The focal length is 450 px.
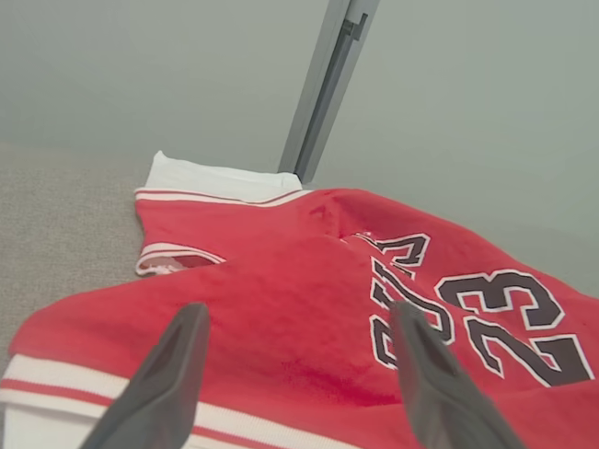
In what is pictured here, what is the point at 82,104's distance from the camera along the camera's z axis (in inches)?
22.86

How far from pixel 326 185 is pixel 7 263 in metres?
0.60

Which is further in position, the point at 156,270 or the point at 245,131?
the point at 245,131

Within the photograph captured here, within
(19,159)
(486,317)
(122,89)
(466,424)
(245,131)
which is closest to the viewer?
(466,424)

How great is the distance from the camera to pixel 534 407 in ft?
0.69

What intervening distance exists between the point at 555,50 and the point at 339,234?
654mm

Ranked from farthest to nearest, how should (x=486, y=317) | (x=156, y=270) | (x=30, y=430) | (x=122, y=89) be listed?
(x=122, y=89), (x=486, y=317), (x=156, y=270), (x=30, y=430)

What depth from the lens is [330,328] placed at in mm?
195

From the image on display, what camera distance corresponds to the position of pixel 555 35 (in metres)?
0.74

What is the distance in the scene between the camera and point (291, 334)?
18.5cm

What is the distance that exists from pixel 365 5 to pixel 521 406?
0.58 m

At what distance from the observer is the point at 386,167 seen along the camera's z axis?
2.595 ft

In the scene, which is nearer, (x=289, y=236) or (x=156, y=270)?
(x=156, y=270)

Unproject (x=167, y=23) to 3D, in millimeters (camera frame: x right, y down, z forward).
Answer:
(-156, -236, 568)

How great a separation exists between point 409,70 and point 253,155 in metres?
0.27

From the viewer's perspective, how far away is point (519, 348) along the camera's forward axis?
251 millimetres

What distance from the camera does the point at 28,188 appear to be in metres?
0.28

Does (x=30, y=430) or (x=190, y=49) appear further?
(x=190, y=49)

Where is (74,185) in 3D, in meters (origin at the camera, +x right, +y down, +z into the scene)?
(-0.145, -0.025, 0.299)

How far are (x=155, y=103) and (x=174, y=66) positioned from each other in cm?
5.2

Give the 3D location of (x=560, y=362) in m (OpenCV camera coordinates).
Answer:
(0.151, 0.079, 0.247)

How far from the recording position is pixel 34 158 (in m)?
0.32

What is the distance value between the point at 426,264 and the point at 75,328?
0.22 meters
